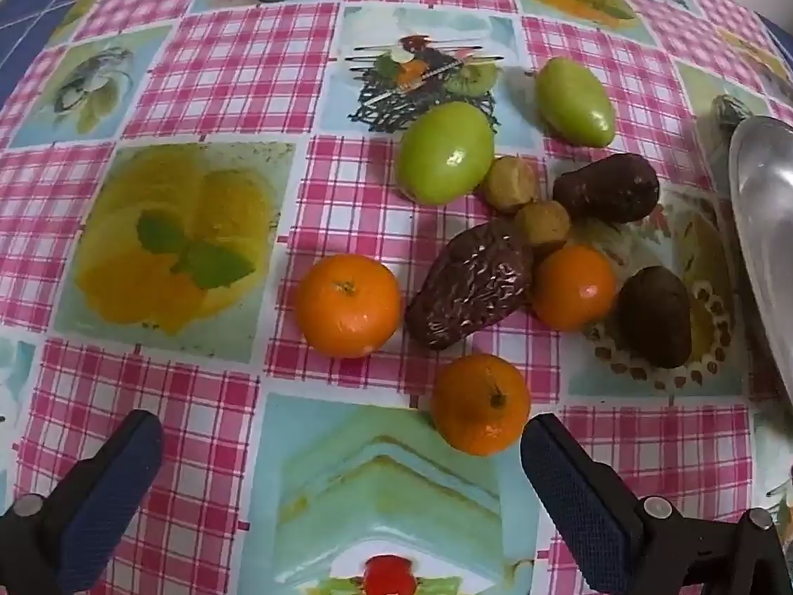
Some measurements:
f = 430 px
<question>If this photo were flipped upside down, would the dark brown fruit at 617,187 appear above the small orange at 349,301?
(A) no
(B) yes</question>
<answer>(A)</answer>
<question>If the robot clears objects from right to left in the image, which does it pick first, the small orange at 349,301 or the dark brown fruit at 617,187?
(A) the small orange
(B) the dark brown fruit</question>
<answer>(B)</answer>
